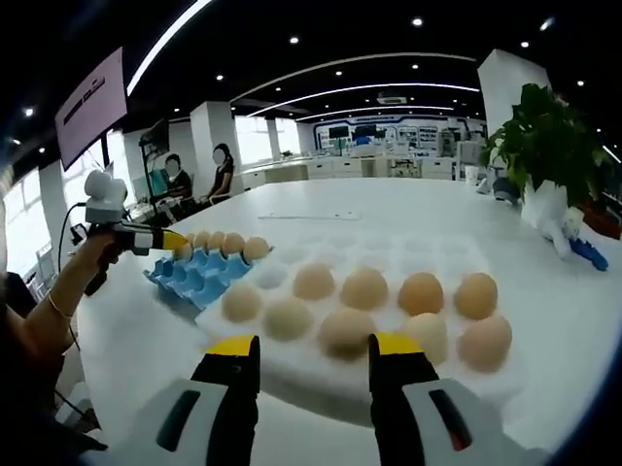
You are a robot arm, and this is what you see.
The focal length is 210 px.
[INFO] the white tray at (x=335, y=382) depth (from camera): 0.110 m.
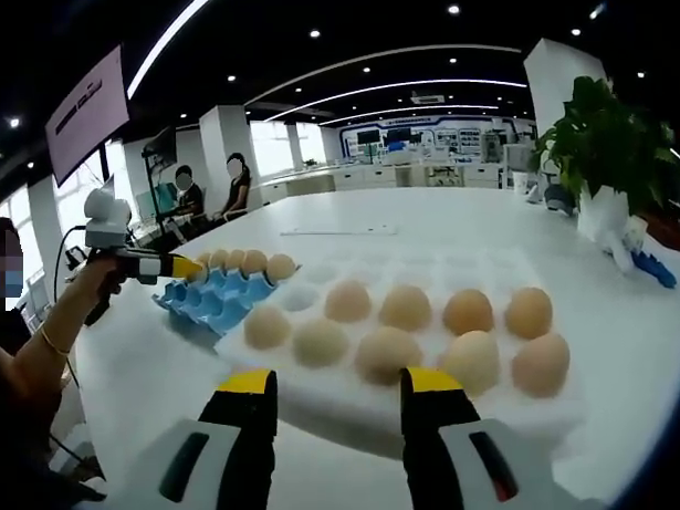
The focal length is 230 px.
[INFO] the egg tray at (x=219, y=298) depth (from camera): 0.264 m.
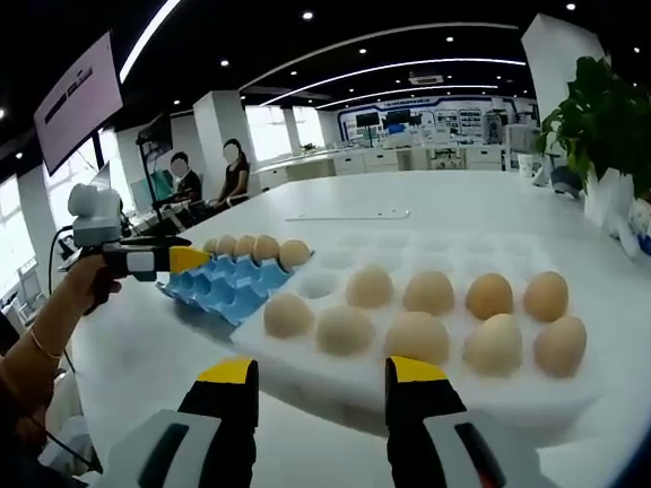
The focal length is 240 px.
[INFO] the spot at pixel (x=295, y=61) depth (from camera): 3.377 m.
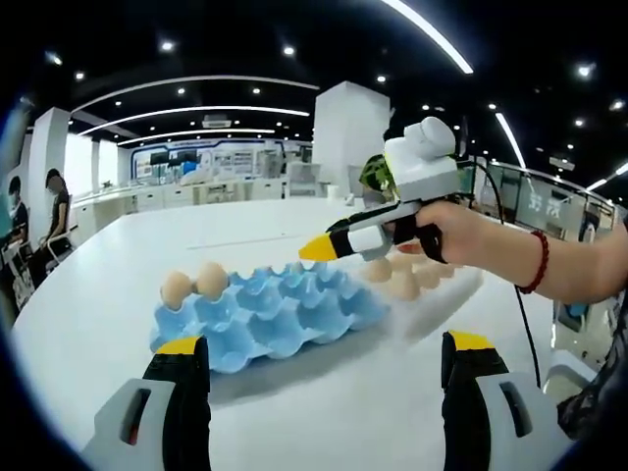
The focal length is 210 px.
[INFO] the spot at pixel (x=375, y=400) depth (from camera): 0.131 m.
